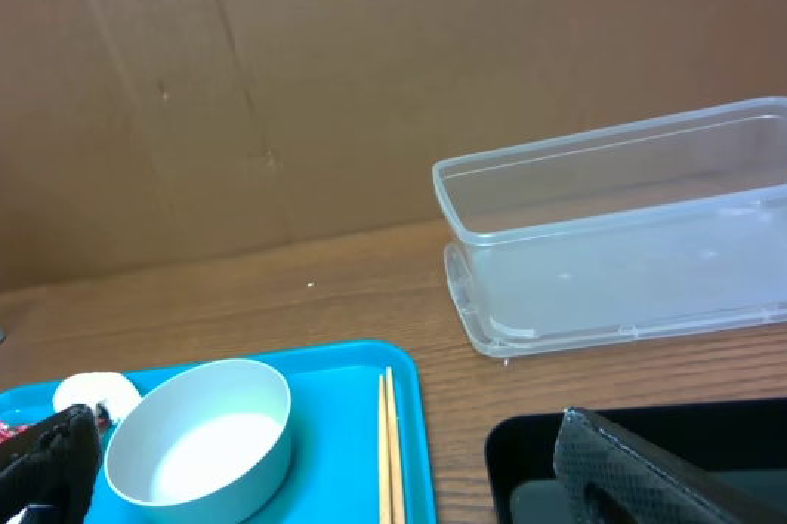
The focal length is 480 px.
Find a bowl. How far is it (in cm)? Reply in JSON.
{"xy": [197, 459], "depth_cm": 33.7}
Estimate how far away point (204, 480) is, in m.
0.322
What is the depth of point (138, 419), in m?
0.330
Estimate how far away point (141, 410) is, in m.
0.334
